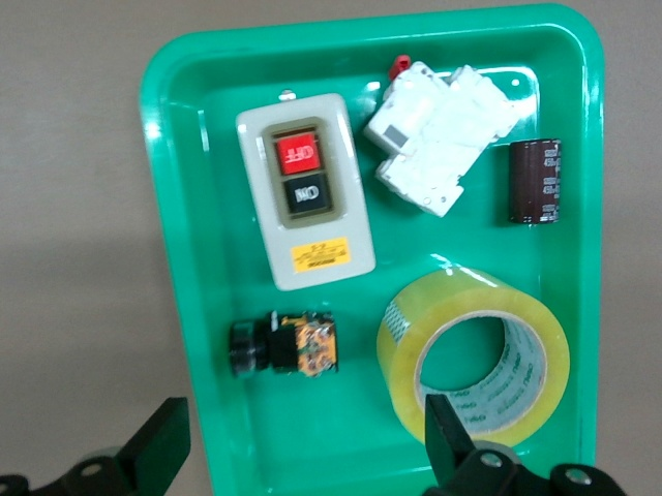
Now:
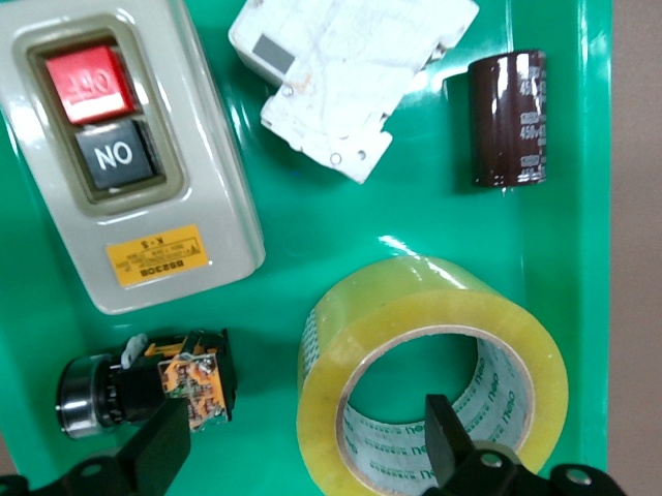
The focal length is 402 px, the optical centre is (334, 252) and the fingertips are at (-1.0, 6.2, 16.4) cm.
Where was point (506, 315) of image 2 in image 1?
[530, 307]
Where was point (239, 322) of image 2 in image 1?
[339, 307]
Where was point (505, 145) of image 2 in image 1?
[532, 197]
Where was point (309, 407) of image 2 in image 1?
[399, 360]
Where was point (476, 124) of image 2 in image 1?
[513, 181]
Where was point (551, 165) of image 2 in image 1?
[562, 211]
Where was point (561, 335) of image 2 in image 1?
[565, 328]
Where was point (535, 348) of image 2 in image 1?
[548, 331]
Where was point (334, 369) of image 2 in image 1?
[418, 335]
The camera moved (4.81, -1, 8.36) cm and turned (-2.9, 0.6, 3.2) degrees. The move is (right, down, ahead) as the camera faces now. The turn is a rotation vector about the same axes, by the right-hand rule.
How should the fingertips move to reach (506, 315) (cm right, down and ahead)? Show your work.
Match in image 1: (530, 307)
Lens distortion: small
With the camera's turn undone = (530, 307) rotated by (2.9, -0.6, -3.2) degrees = (526, 275)
Shift in y = 275 - 315 = -40 px
Pixels from centre = 275 - 252 = 23 px
Depth = (focal length * move down - pixels from centre * move ahead) / shift = (402 * (-1) - 23 * 8.36) / (-40) = (-402 - 192.28) / (-40) = -594.28 / (-40) = 14.9 cm
Right of the camera = (x - centre x) * depth / focal length = (506 - 334) * 14.9 / 402 = 6.4 cm
Down from the camera = (y - centre y) * depth / focal length = (315 - 252) * 14.9 / 402 = 2.3 cm
From the fingertips = (right, down, depth) - fingertips = (6.4, 2.3, 14.9) - (-1.0, 6.2, 16.4) = (7.4, -3.9, -1.5) cm
If I closed now, would that point be between the fingertips? no
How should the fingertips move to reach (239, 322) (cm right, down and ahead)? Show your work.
Match in image 1: (339, 307)
Lens distortion: small
With the camera's turn undone = (339, 307) rotated by (2.9, -0.6, -3.2) degrees = (337, 286)
Shift in x = 337 - 239 = 98 px
Pixels from centre = 337 - 334 = 3 px
Depth = (focal length * move right - pixels from centre * move ahead) / shift = (402 * 4.81 - 3 * 8.36) / 98 = (1933.62 - 25.08) / 98 = 1908.54 / 98 = 19.5 cm
Right of the camera = (x - centre x) * depth / focal length = (239 - 334) * 19.5 / 402 = -4.6 cm
Down from the camera = (y - centre y) * depth / focal length = (322 - 252) * 19.5 / 402 = 3.4 cm
From the fingertips = (right, down, depth) - fingertips = (-4.6, 3.4, 19.5) - (-1.0, 6.2, 16.4) = (-3.6, -2.8, 3.1) cm
If I closed now, would that point be between the fingertips? no
